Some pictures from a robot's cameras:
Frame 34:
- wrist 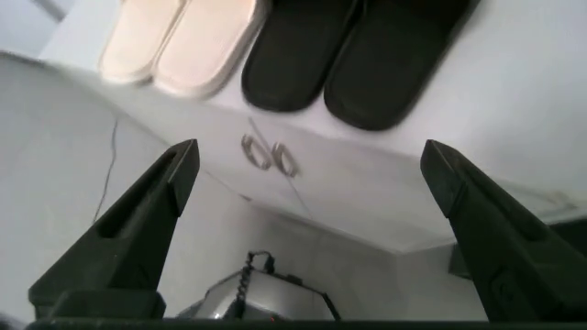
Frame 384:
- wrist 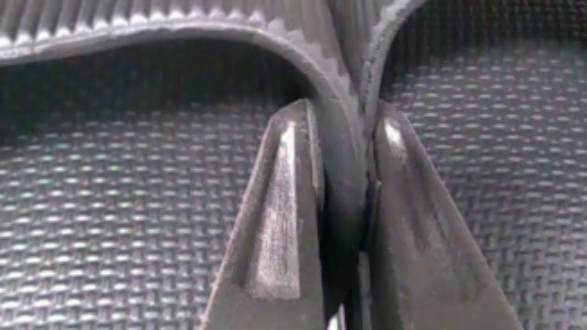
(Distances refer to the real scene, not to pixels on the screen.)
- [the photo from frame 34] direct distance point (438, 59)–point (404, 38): 0.045 m
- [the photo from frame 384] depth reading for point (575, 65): 0.160 m
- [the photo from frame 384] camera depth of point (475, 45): 0.159 m
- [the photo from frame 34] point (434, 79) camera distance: 0.329 m
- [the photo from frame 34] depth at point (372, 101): 0.318 m
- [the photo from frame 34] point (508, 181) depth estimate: 0.281 m
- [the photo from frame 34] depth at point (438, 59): 0.328 m
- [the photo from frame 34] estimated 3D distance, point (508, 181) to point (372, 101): 0.149 m
